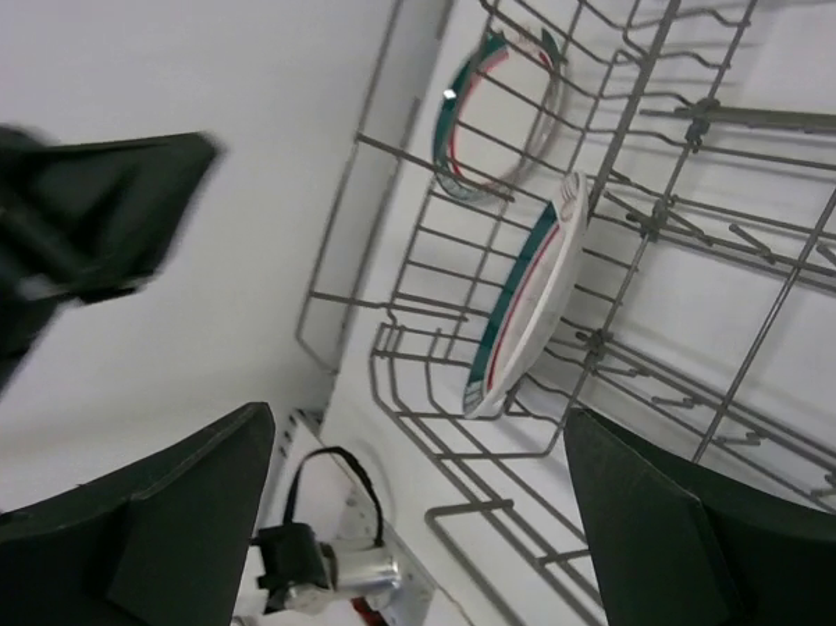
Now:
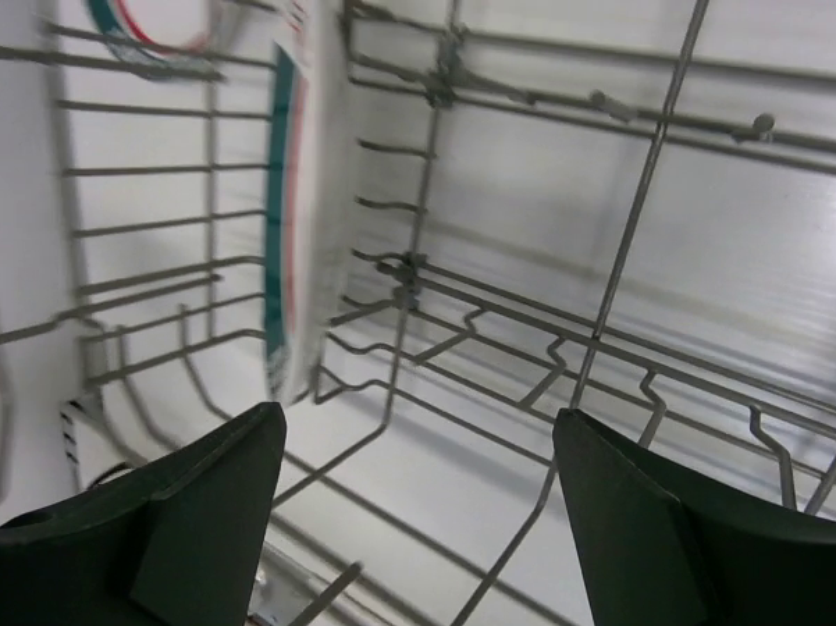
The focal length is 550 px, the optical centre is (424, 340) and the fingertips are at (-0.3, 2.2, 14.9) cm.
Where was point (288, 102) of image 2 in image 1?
[546, 231]
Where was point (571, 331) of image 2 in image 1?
[705, 398]
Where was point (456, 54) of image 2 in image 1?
[667, 209]
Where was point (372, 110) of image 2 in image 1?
[601, 234]
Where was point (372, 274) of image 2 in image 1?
[570, 339]
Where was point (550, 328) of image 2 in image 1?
[690, 393]
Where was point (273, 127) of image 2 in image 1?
[531, 235]
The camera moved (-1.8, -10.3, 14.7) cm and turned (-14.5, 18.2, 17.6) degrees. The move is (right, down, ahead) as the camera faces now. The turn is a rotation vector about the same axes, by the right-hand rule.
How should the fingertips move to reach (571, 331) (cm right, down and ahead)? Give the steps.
In image 1: (705, 398)
Lens distortion: small
With the camera's turn undone = (705, 398) rotated by (14.5, -18.2, -17.6) degrees = (498, 204)
Shift in y = 204 - 331 = -127 px
Pixels from centre = 204 - 340 = -136 px
Depth = (focal length · move down - pixels from centre · move ahead) / shift = (550 · (-10.3) - (-136) · 14.7) / (-127) = (-5665 - (-1999.2)) / (-127) = -3665.8 / (-127) = 28.9 cm
Right of the camera = (x - centre x) · depth / focal length = (571 - 424) · 28.9 / 550 = 7.7 cm
Down from the camera = (y - centre y) · depth / focal length = (331 - 340) · 28.9 / 550 = -0.5 cm
From the fingertips = (right, down, depth) - fingertips = (7.7, -0.5, 28.9) - (-0.3, 2.2, 14.9) = (8.0, -2.7, 14.0) cm
Between the fingers? no
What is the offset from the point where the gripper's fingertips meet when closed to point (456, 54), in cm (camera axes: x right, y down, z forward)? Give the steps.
In image 1: (667, 209)
Lens distortion: small
With the camera's turn undone = (667, 209) rotated by (14.5, -18.2, -17.6) degrees = (422, 21)
Shift in x = 422 - 456 = -34 px
Pixels from centre = 422 - 424 = -2 px
Depth = (focal length · move right - pixels from centre · move ahead) / shift = (550 · (-1.8) - (-2) · 14.7) / (-34) = (-990 - (-29.4)) / (-34) = -960.6 / (-34) = 28.3 cm
Right of the camera ≈ 1.7 cm
Down from the camera ≈ -14.9 cm
From the fingertips = (right, down, depth) - fingertips = (1.7, -14.9, 28.3) - (-0.3, 2.2, 14.9) = (2.0, -17.1, 13.4) cm
Between the fingers? no
